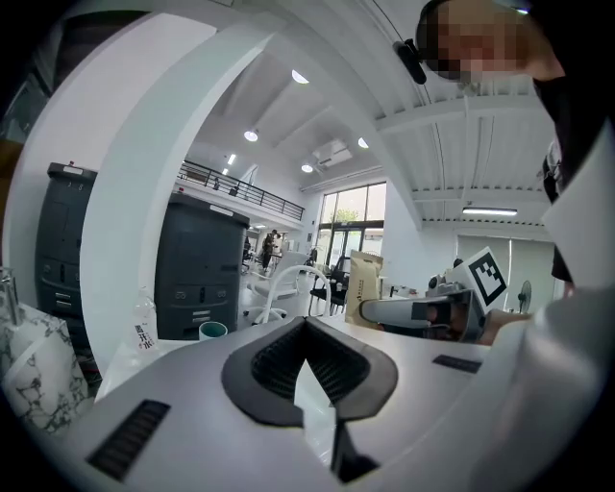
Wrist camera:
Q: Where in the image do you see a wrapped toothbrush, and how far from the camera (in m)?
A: not in the image
